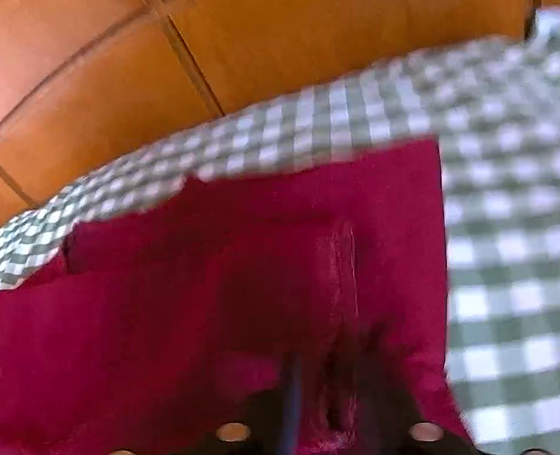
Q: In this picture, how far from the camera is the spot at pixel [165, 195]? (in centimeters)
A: 30.8
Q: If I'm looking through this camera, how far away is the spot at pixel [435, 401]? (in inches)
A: 4.9
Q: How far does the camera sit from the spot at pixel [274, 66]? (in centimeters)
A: 38.5
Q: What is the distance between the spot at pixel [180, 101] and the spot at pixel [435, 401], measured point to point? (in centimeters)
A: 41.6
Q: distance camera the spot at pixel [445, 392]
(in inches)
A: 5.0
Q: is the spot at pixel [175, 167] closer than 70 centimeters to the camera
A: Yes
